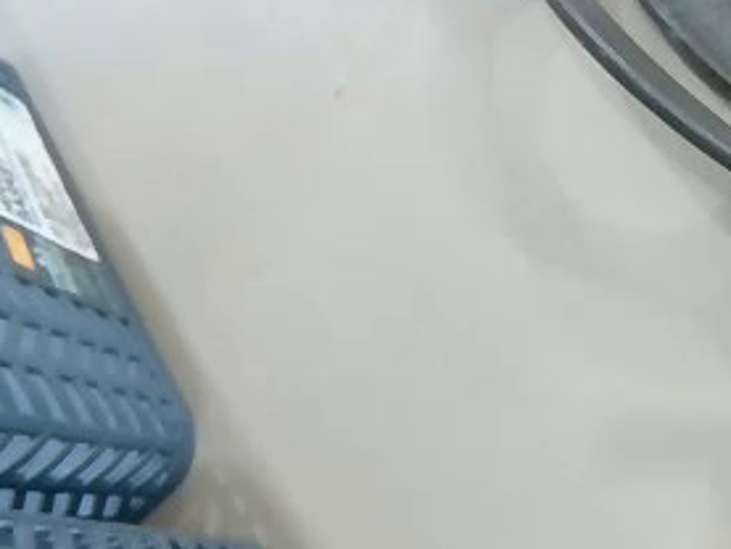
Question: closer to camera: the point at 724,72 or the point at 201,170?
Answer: point at 724,72

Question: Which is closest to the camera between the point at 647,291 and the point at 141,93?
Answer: point at 647,291

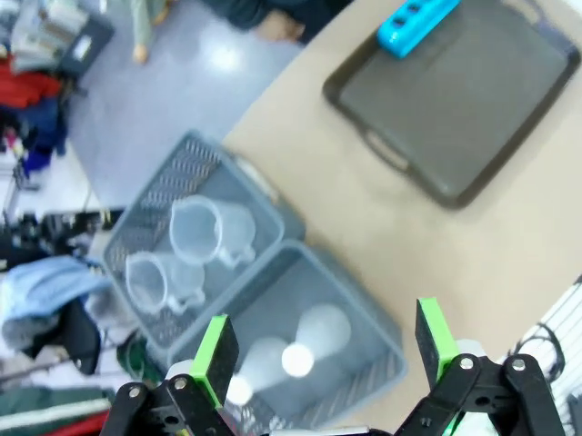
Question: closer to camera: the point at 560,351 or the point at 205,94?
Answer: point at 560,351

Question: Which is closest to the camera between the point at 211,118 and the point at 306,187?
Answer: point at 306,187

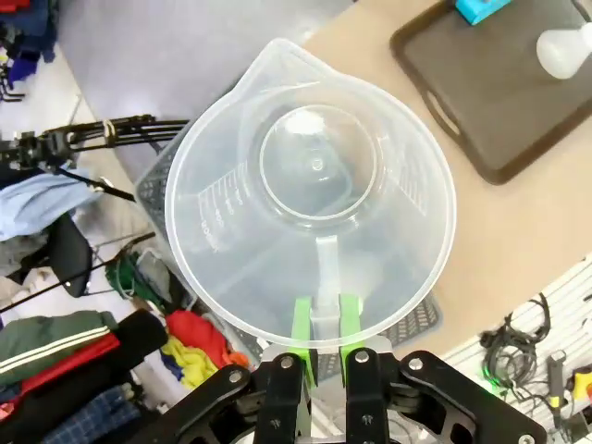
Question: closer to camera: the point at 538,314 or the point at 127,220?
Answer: point at 538,314

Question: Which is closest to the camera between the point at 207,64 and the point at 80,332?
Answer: point at 80,332

